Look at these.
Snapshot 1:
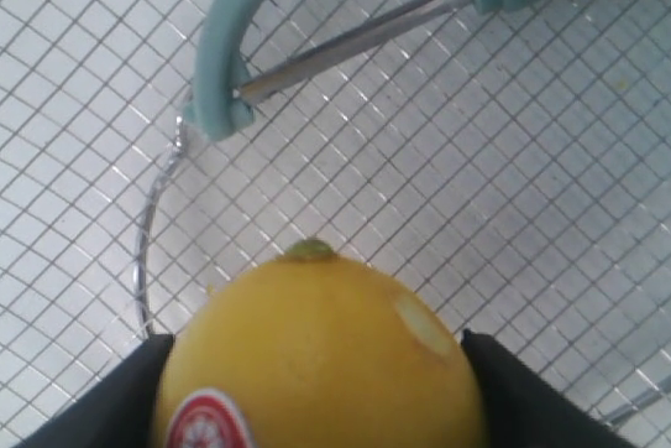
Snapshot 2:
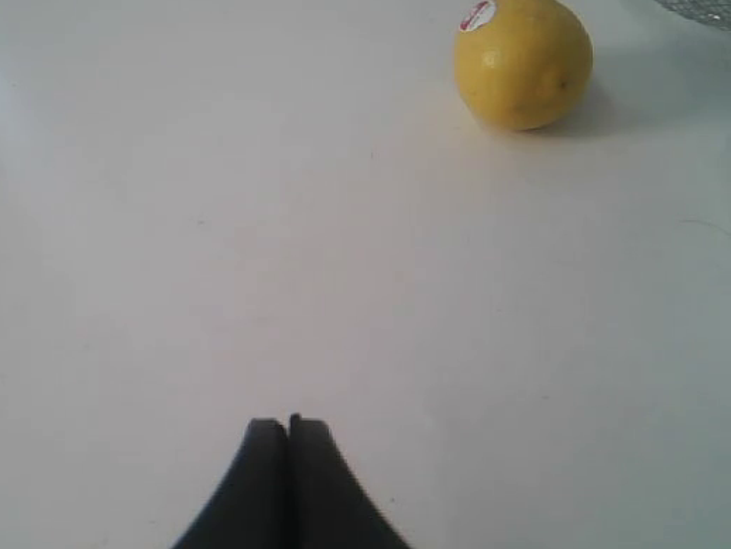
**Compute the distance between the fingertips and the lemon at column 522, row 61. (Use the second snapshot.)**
23.1cm from the fingertips.

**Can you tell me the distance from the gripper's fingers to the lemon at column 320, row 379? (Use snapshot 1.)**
It measures 3.1cm.

